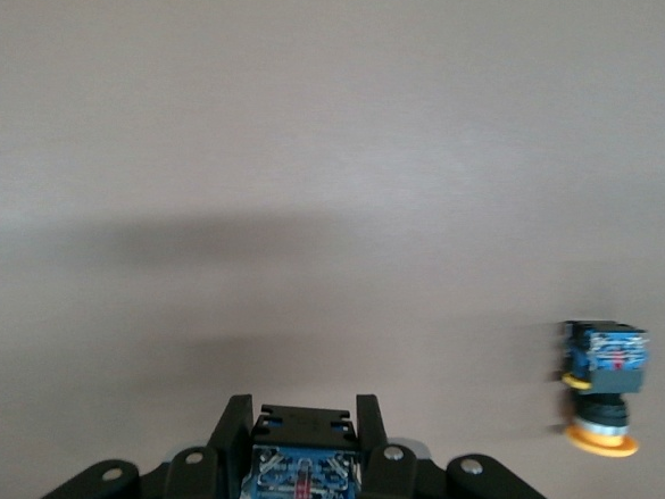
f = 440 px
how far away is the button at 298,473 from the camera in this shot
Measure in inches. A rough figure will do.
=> about 5 in
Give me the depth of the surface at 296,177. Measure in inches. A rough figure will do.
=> about 10 in
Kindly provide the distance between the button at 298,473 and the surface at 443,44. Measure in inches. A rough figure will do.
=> about 10 in
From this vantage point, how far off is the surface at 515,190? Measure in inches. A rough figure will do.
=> about 11 in
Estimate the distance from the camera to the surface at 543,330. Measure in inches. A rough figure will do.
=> about 11 in
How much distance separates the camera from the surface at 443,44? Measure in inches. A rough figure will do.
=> about 10 in
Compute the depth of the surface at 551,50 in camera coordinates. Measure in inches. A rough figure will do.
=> about 10 in
